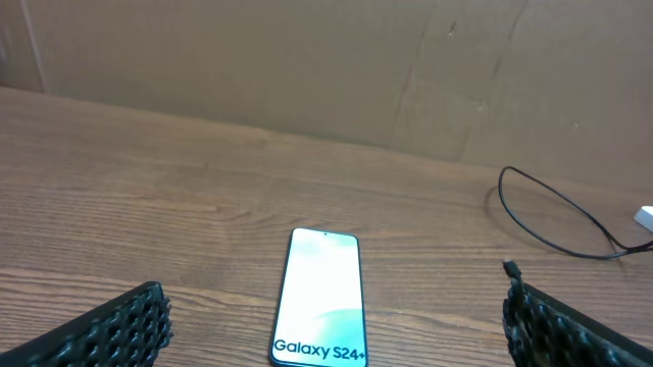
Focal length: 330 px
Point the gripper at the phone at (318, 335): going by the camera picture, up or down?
Down, in the camera frame.

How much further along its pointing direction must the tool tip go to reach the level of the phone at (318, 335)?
11.1 centimeters forward.

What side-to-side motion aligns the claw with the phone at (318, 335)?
Estimate: 0.6 centimeters left.

